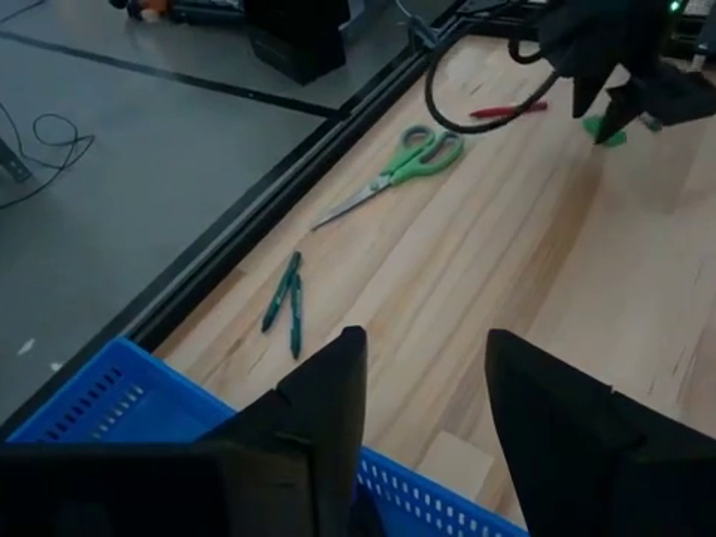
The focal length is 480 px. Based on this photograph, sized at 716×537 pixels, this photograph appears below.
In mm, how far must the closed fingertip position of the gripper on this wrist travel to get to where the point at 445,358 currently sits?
267

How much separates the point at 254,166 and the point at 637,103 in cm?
183.5

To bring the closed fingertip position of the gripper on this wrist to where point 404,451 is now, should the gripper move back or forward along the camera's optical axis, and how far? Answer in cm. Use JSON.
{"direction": "forward", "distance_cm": 21.9}

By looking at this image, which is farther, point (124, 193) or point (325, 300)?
point (124, 193)

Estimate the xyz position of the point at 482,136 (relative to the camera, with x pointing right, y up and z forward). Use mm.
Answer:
(139, 147, 531)

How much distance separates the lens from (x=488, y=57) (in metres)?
0.635

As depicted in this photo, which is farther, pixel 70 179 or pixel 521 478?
pixel 70 179

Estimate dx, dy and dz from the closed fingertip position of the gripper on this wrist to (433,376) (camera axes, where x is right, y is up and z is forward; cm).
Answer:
(3.9, -6.1, 25.0)

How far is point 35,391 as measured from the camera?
5.026 ft

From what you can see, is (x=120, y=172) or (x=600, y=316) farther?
(x=120, y=172)

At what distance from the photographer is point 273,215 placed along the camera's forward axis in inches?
19.78

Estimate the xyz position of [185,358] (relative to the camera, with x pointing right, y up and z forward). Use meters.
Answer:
(-0.146, -0.077, 0.420)

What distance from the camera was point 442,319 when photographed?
38.8 centimetres

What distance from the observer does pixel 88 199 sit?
215.1 centimetres

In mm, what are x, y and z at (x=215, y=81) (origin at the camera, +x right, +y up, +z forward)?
(-756, 1001, 2637)

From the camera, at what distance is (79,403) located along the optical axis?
1.201ft

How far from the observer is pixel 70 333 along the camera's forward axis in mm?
1662

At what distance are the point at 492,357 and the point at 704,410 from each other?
294mm

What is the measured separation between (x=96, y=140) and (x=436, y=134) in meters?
2.409

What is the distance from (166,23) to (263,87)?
52.21 inches

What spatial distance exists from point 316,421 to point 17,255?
2.350m

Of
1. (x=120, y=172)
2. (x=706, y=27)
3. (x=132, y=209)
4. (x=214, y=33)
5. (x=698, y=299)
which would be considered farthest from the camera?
(x=214, y=33)

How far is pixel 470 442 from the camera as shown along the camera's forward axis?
0.321 metres

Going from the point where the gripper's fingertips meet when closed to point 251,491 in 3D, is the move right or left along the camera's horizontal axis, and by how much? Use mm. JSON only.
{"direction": "left", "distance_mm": 26}

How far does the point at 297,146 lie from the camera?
208.8 cm

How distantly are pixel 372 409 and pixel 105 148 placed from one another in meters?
2.484

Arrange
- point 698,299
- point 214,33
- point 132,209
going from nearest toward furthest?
point 698,299
point 132,209
point 214,33
